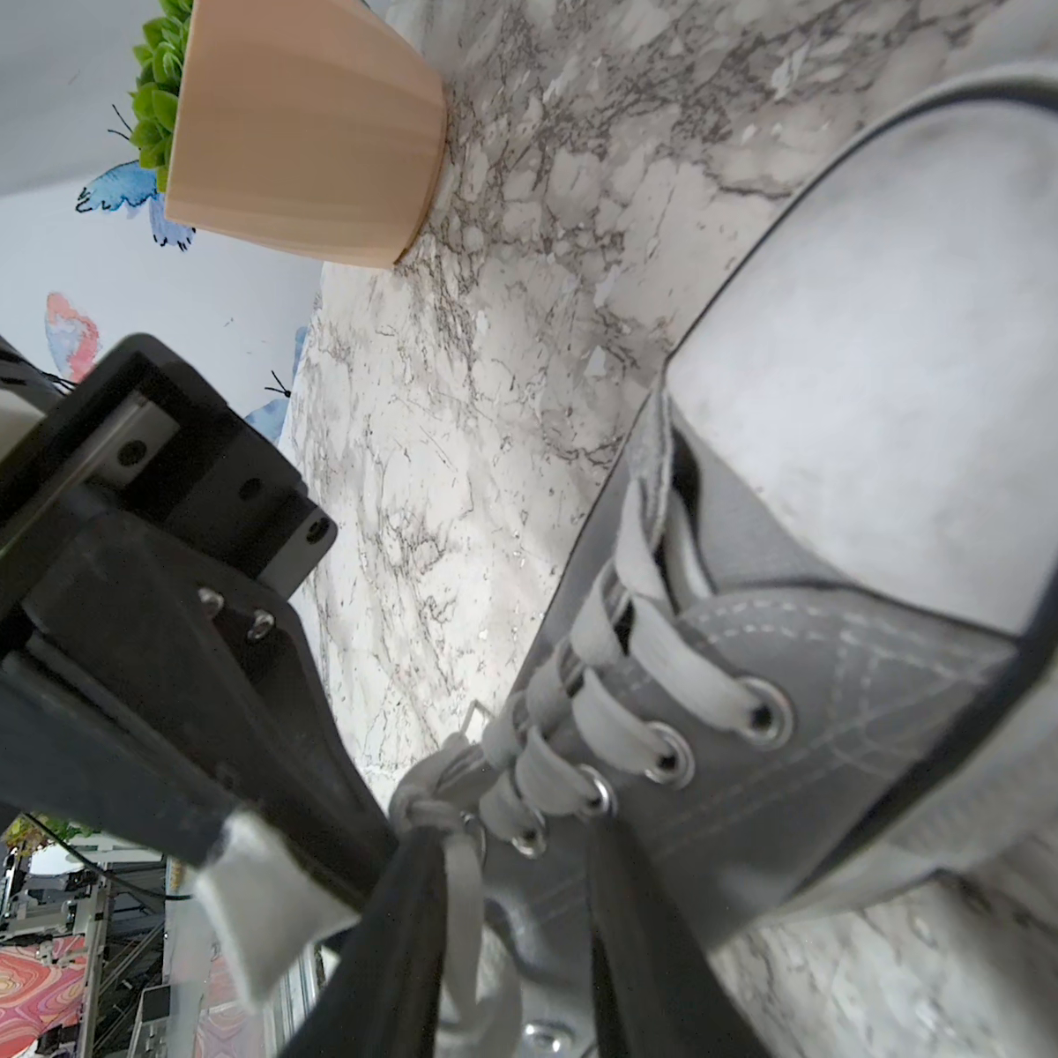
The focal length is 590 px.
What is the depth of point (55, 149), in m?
0.501
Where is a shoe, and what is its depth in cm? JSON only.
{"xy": [935, 523], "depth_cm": 6.6}
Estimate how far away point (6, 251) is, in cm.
52.3
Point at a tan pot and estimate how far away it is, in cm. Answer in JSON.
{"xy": [306, 160], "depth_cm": 28.7}
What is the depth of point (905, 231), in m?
0.072
